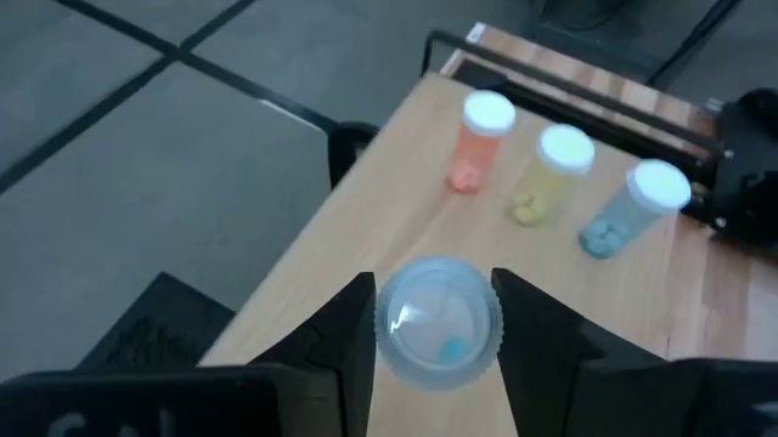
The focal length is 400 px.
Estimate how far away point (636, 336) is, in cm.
20.5
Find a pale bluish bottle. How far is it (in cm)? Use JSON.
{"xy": [654, 193], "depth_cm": 17.6}
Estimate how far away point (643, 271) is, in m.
0.224
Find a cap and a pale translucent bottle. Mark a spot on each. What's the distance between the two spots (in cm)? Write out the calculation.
Cap: pixel (490, 111), depth: about 19.4 cm
Pale translucent bottle: pixel (563, 159), depth: about 18.2 cm
Offset across the image: about 4.0 cm
Depth offset = 19.4 - 18.2 = 1.2 cm
Straight-line distance = sqrt(offset across the image^2 + depth offset^2) = sqrt(4.0^2 + 1.2^2) = 4.2 cm
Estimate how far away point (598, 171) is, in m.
0.258
